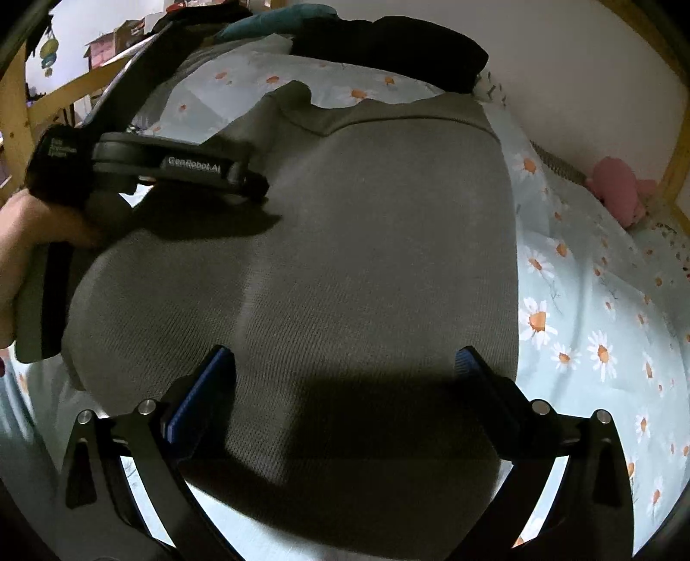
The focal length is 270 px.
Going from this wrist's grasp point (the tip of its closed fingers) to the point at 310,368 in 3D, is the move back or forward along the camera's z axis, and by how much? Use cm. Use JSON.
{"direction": "back", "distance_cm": 2.3}

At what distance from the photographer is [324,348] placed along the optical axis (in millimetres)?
111

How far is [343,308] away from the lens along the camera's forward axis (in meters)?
0.121

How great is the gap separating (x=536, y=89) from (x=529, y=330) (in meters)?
0.970

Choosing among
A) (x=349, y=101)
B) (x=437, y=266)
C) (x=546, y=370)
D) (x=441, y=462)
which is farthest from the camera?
(x=349, y=101)

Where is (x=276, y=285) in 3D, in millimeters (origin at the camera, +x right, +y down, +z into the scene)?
(-34, 4, 128)

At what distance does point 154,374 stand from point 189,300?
4.2 cm

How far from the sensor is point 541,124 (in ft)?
2.159

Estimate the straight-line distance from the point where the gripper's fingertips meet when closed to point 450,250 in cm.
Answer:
7.5

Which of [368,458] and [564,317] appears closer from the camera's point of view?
[368,458]

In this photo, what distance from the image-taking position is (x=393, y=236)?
0.458ft

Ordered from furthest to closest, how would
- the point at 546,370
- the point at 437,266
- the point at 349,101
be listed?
the point at 349,101 → the point at 546,370 → the point at 437,266

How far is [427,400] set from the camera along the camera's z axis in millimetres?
100

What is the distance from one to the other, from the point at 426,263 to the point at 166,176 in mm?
135

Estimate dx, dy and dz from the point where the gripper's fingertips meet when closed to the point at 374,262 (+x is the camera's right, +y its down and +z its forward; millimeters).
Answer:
(13, -45, 4)

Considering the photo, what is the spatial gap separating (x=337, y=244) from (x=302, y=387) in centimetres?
7.4

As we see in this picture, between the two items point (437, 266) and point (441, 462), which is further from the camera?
point (437, 266)

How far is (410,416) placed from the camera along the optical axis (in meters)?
0.096

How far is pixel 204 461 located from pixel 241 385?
3.9 cm

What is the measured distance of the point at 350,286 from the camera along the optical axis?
12.7cm

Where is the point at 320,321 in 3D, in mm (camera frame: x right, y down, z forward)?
(-11, 19, 117)

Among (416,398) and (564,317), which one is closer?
(416,398)

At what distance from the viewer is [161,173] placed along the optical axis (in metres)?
0.094

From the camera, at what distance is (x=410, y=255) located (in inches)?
5.30

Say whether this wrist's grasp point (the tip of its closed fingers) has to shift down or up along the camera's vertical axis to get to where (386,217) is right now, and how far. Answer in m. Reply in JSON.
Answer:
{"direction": "up", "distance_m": 0.070}

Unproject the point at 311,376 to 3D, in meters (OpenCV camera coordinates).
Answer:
(-0.014, 0.040, 0.104)

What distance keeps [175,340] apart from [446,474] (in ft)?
0.442
